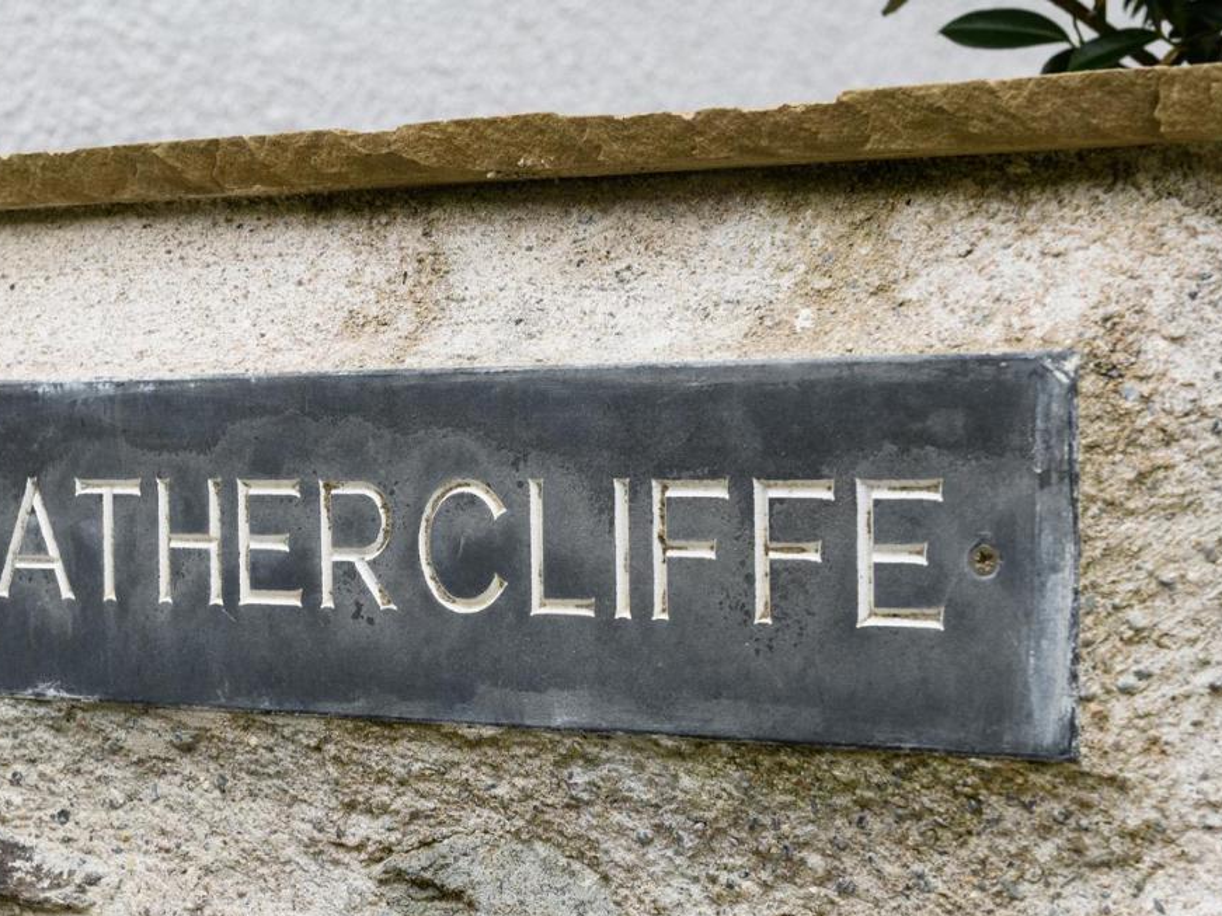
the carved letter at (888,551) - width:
0.025 meters
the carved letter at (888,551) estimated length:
0.049 meters
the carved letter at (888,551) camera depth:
0.926 meters
